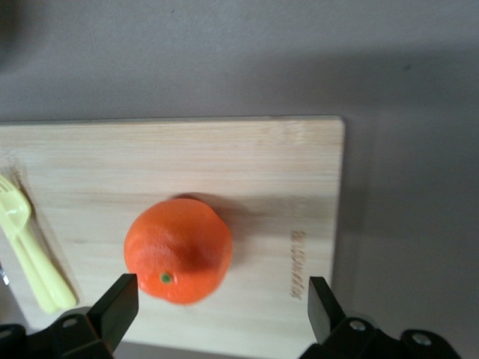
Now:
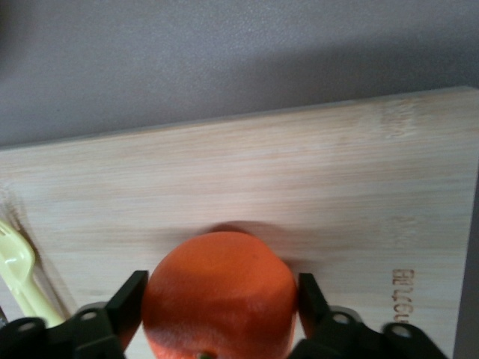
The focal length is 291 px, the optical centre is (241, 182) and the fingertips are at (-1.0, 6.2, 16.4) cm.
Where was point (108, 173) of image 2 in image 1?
[97, 150]
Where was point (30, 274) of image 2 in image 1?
[26, 224]
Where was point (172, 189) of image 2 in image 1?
[145, 166]
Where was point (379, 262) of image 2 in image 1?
[283, 225]
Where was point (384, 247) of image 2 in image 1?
[286, 216]
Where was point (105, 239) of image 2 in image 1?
[91, 200]
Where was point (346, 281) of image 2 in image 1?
[262, 238]
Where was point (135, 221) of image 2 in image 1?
[115, 187]
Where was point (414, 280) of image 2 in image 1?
[305, 239]
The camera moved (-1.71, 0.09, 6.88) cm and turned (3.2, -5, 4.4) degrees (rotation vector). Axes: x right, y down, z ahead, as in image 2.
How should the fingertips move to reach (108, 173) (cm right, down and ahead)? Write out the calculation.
Same point in image 1: (97, 150)
Lens distortion: small
With the camera's turn undone = (97, 150) rotated by (-3.2, 5, -4.4) degrees = (126, 177)
Disparity in x = 126 − 108 = 18 px
Pixels from centre = 126 − 241 = -115 px
Depth = (focal length × move right − pixels from centre × move ahead) ÷ disparity = (291 × (-1.71) − (-115) × 6.88) ÷ 18 = (-497.61 − (-791.2)) ÷ 18 = 293.59 ÷ 18 = 16.3 cm
Right of the camera = (x − centre x) × depth ÷ focal length = (108 − 241) × 16.3 ÷ 291 = -7.4 cm
Down from the camera = (y − centre y) × depth ÷ focal length = (173 − 182) × 16.3 ÷ 291 = -0.5 cm
From the fingertips = (right, down, depth) − fingertips = (-7.4, -0.5, 16.3) − (-1.0, 6.2, 16.4) = (-6.4, -6.7, -0.1) cm
Between the fingers? no
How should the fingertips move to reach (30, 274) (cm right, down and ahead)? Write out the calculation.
Same point in image 1: (26, 224)
Lens distortion: small
With the camera's turn undone = (26, 224) rotated by (-3.2, 5, -4.4) degrees = (65, 253)
Disparity in x = 65 − 30 = 35 px
Pixels from centre = 65 − 241 = -176 px
Depth = (focal length × move right − pixels from centre × move ahead) ÷ disparity = (291 × (-1.71) − (-176) × 6.88) ÷ 35 = (-497.61 − (-1210.88)) ÷ 35 = 713.27 ÷ 35 = 20.4 cm
Right of the camera ≈ -15.0 cm
Down from the camera ≈ 6.5 cm
From the fingertips = (right, down, depth) − fingertips = (-15.0, 6.5, 20.4) − (-1.0, 6.2, 16.4) = (-14.0, 0.3, 4.0) cm
Between the fingers? no
